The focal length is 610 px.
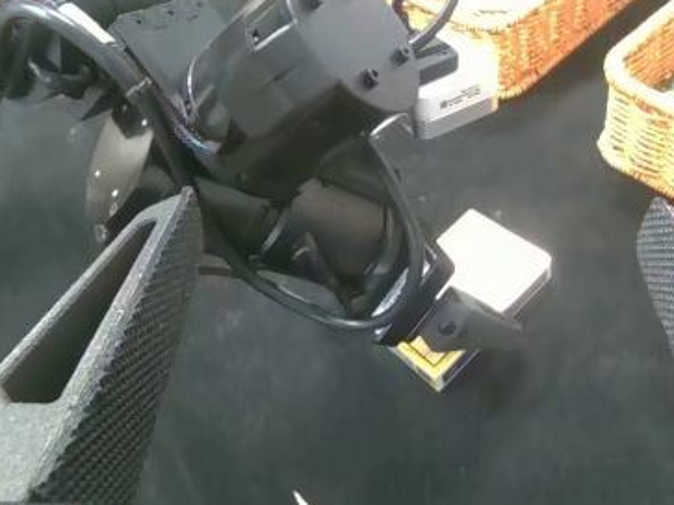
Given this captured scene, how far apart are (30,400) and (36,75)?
0.573 ft

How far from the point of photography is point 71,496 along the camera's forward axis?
77 mm

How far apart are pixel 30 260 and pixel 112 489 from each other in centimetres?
44.2

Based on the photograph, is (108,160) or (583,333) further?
(583,333)

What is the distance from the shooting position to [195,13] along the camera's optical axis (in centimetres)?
23.7

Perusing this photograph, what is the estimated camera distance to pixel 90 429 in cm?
8.2

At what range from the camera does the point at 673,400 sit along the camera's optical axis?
28.2 cm

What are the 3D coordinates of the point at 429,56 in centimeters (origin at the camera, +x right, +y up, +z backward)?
(3.7, 7.8, -23.8)

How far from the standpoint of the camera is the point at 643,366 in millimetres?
296

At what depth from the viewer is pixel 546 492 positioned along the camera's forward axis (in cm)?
27.8

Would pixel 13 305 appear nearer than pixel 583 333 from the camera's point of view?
No

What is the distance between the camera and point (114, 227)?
0.773 feet

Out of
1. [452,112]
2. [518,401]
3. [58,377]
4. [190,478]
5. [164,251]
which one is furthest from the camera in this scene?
[190,478]

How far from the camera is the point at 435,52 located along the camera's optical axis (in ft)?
0.784

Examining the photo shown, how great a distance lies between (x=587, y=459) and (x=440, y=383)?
8.0 cm

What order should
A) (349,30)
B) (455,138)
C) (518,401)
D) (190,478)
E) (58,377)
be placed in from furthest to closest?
(455,138)
(190,478)
(518,401)
(349,30)
(58,377)

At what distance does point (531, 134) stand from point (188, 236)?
0.340 metres

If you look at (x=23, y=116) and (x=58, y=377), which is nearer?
(x=58, y=377)

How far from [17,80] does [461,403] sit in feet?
0.812

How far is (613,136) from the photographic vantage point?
0.368 meters

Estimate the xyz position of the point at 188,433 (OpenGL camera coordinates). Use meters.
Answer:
(-0.085, -0.104, -0.353)

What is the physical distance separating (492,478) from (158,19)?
0.249 m

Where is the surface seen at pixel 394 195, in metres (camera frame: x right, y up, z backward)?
(0.026, 0.025, -0.263)
